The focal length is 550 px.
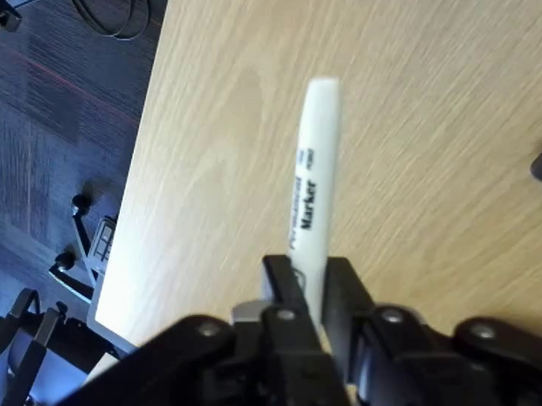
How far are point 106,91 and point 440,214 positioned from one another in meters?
1.308

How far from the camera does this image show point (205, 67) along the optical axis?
1.561 feet

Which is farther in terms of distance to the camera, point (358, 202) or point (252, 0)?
point (358, 202)

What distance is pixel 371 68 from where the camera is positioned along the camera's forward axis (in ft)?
1.388

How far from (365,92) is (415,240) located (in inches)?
5.78

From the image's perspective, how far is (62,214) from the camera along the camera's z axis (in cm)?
201.3

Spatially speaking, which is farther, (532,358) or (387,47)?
(387,47)

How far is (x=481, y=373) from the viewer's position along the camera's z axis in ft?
0.343

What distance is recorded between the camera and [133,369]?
4.01 inches

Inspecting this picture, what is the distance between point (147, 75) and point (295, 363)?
58.43 inches

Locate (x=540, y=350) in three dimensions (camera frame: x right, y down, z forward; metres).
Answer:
(0.055, 0.031, 0.119)

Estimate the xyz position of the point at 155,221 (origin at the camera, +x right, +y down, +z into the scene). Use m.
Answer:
(-0.135, 0.022, 0.623)

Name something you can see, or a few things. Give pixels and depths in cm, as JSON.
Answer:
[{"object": "marker", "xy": [316, 181], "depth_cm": 15.9}]

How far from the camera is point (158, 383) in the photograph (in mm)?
98

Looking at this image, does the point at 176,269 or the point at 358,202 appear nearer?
the point at 358,202

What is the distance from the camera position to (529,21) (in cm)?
36.9

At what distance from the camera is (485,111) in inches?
16.19

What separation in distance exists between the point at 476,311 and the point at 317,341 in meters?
0.452
